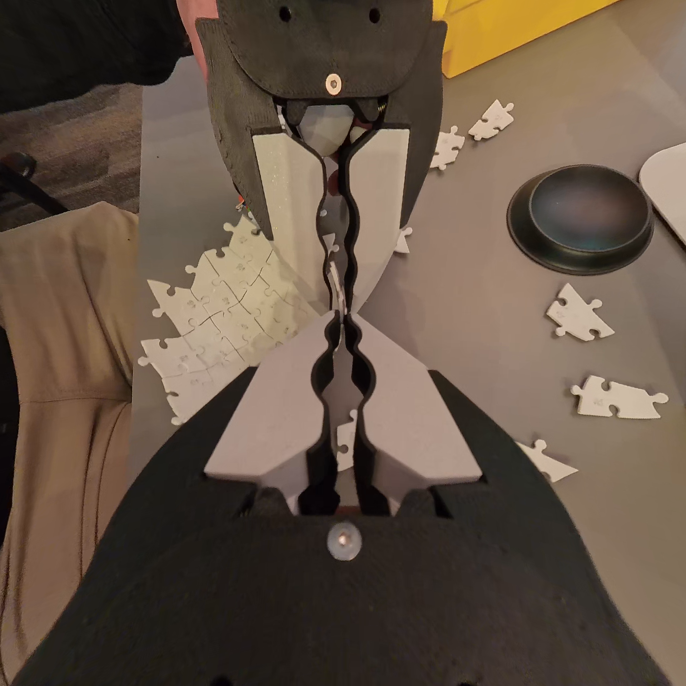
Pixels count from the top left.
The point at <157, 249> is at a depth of 26.2cm.
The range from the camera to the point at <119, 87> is 155.2cm.
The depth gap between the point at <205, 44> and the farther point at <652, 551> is 5.0cm.
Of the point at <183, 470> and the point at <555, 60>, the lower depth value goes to the point at <183, 470>.
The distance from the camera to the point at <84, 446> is 25.5cm.
